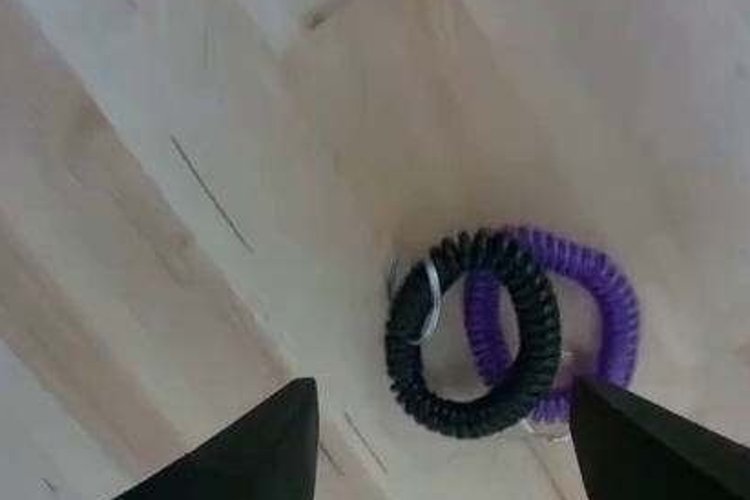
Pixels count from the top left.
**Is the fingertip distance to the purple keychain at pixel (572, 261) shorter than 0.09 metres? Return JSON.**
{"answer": true}

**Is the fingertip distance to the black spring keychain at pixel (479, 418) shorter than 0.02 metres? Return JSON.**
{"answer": false}

